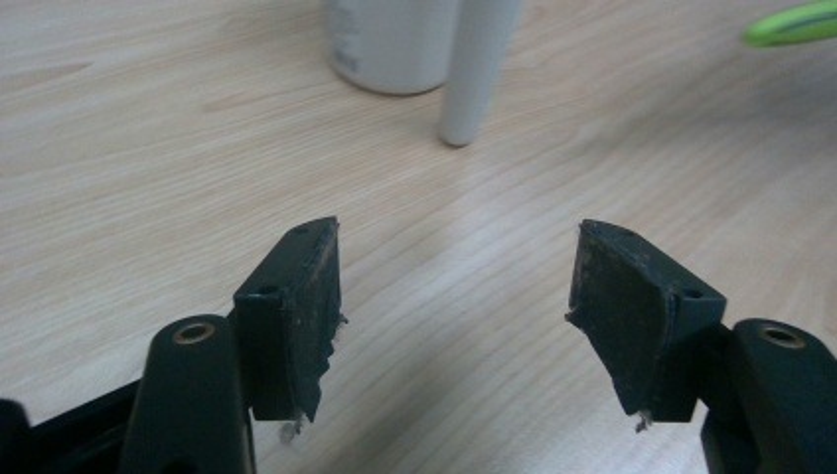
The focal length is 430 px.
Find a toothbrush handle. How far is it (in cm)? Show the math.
Pixel: (474, 79)
Edge pixels: (450, 62), (495, 75)
Apparent size = √((495 - 450)² + (75 - 62)²) = 47 px
True size ≈ 1.8 cm
Distance = focal length · true size / apparent size = 430 · 1.8 / 47 = 16.5 cm
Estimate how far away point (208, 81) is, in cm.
20.2
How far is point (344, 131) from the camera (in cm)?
19.4
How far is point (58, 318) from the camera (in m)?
0.135
